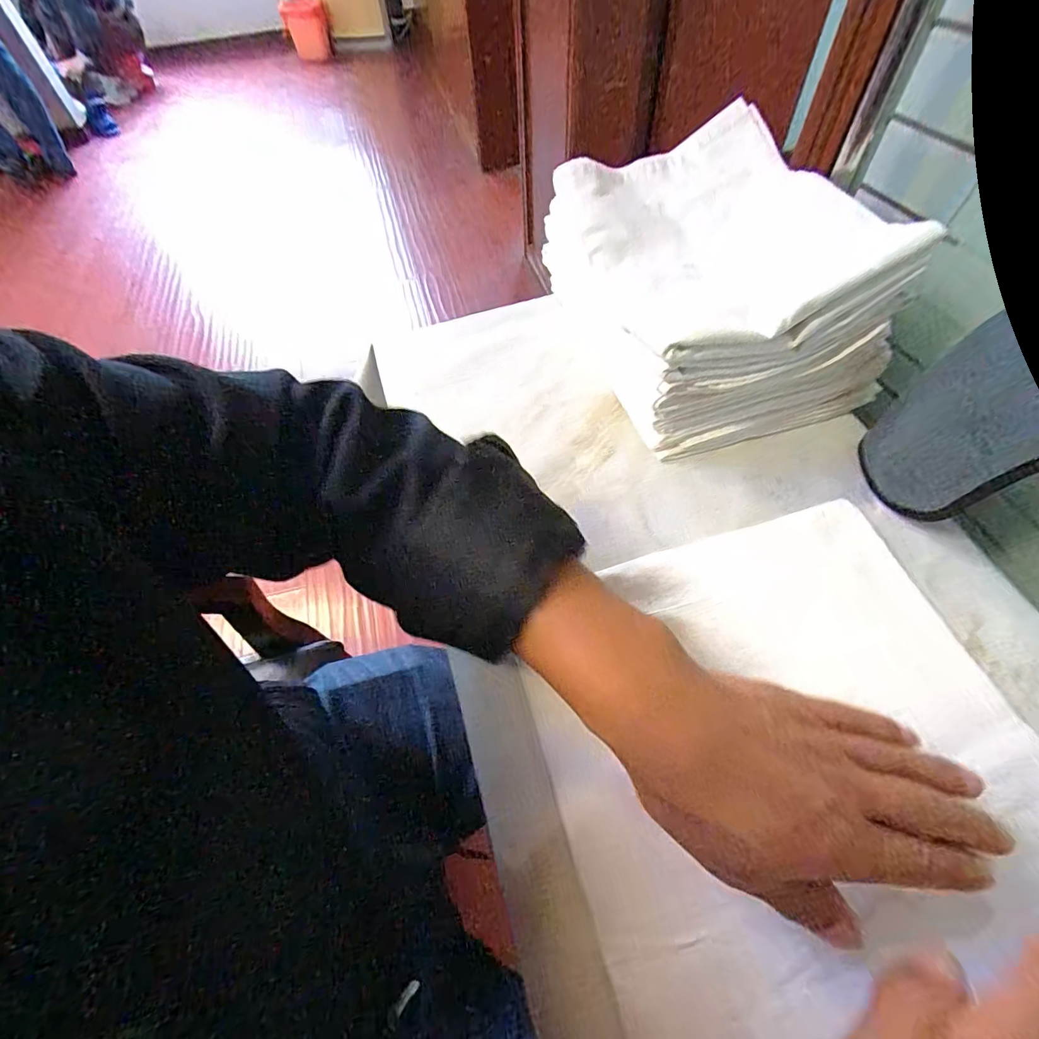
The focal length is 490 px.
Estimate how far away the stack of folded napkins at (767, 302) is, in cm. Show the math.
Endpoints: (598, 355), (945, 229)
Real span ≈ 31.5 cm
Span in pixels = √((945 - 598)² + (355 - 229)²) = 369 px
Depth = focal length × real span / span in pixels = 490 × 31.5 / 369 = 41.8 cm
